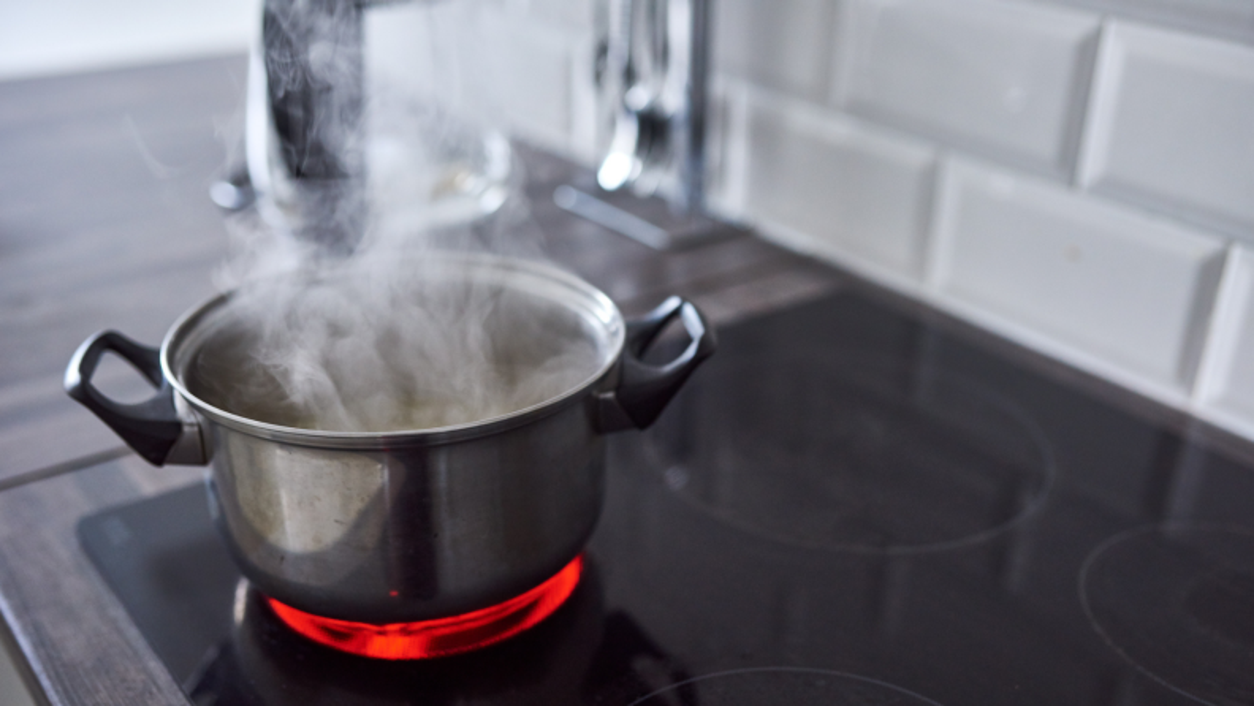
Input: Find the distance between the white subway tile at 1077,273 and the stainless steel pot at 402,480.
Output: approx. 19.1 in
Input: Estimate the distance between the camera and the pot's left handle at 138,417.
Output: approx. 29.6 in
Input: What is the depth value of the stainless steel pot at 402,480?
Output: approx. 28.1 in
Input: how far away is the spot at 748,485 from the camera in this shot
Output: approx. 36.4 in
